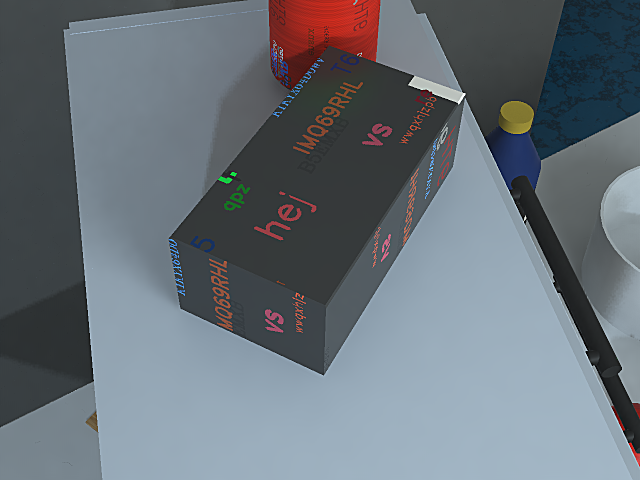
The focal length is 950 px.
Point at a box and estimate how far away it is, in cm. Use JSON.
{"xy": [317, 207], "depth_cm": 41.1}
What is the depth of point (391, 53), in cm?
55.8
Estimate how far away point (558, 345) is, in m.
0.430
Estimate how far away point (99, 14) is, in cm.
96.0
